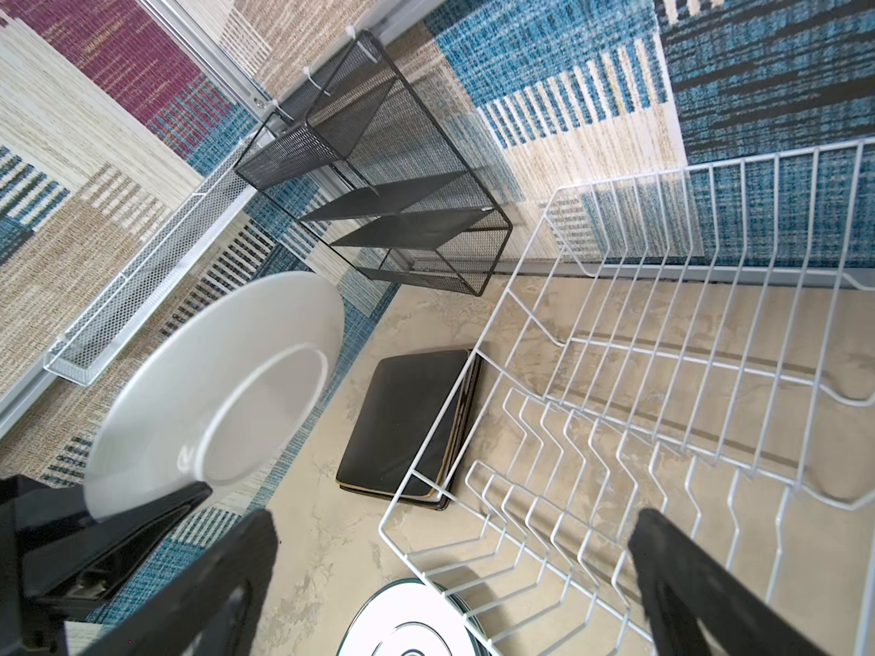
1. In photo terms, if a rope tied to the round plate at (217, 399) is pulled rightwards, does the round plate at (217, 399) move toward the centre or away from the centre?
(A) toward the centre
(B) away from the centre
(A) toward the centre
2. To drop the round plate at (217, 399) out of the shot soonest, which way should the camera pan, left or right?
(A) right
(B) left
(A) right
